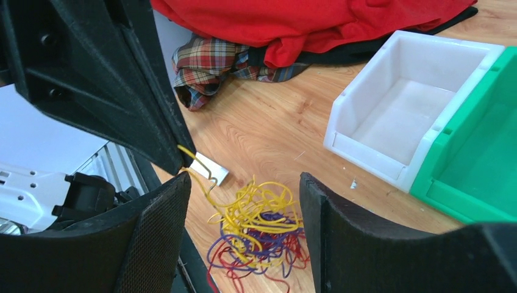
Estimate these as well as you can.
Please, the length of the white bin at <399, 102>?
About 0.183 m.
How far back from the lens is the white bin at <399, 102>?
About 0.381 m.
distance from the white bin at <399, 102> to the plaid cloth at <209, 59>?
About 0.341 m.
